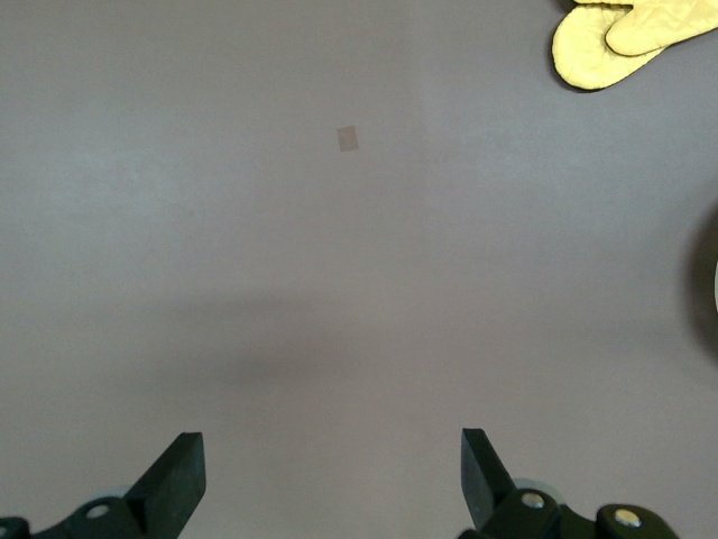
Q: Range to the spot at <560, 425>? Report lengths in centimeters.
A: 59.3
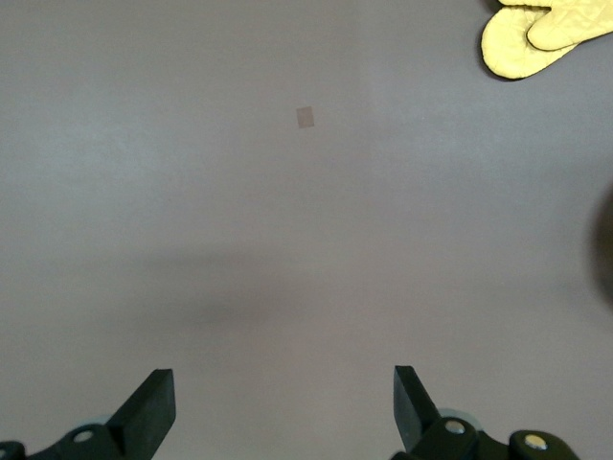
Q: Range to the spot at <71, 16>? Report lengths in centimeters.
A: 55.9
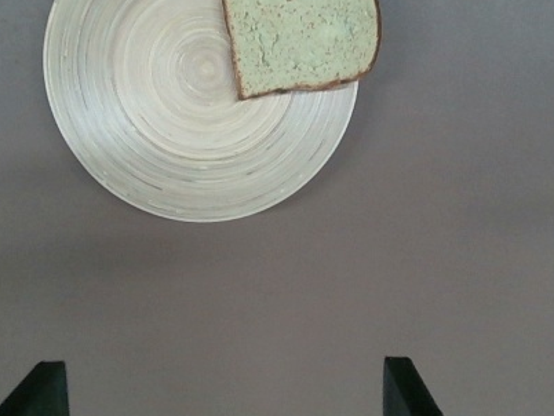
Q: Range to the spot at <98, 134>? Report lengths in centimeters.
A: 52.5
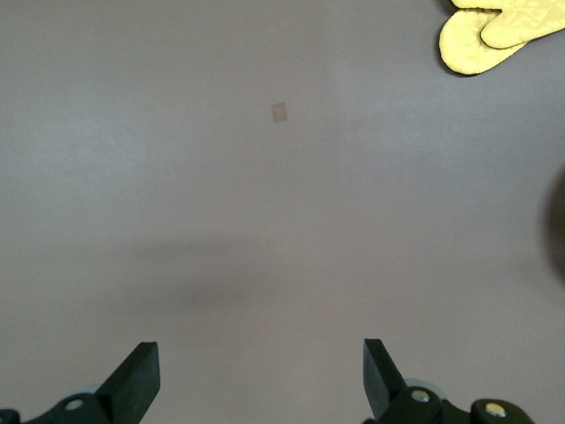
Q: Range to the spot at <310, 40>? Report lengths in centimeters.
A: 55.4
